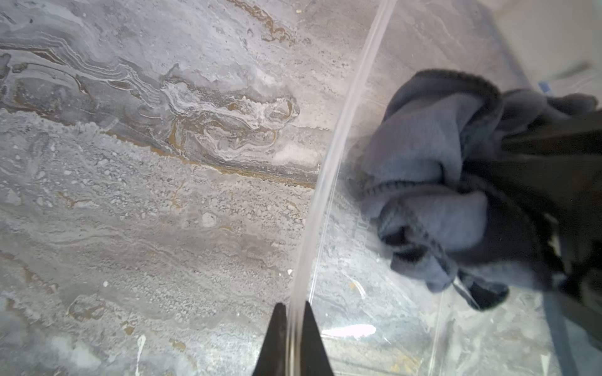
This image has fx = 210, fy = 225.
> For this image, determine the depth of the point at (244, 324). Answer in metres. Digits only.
0.151
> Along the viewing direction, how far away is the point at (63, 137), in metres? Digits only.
0.147
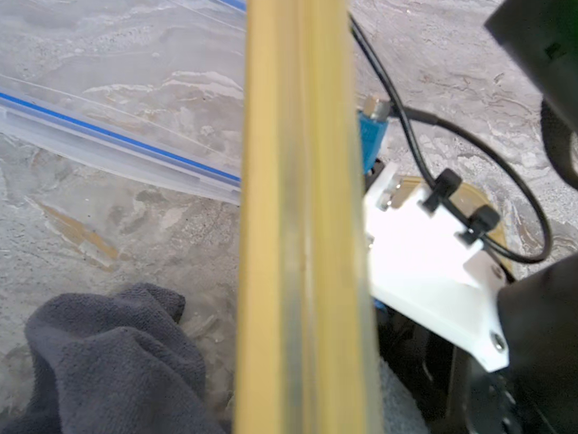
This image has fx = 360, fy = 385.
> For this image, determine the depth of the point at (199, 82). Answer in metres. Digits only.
0.255
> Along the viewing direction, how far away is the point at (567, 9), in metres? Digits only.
0.065
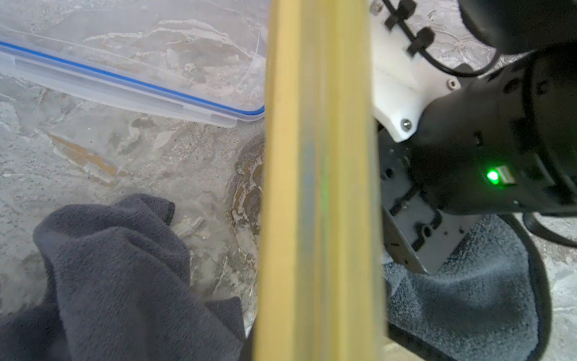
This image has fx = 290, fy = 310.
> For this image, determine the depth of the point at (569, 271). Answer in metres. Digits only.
0.306
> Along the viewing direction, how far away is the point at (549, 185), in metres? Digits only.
0.089
